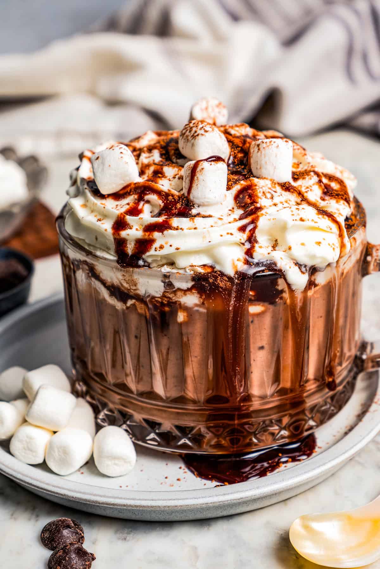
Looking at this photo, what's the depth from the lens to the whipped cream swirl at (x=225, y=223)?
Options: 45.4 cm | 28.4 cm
28.4 cm
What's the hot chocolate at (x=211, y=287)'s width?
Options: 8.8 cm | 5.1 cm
8.8 cm
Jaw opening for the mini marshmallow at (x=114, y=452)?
1.3 cm
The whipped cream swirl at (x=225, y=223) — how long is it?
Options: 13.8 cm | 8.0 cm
8.0 cm
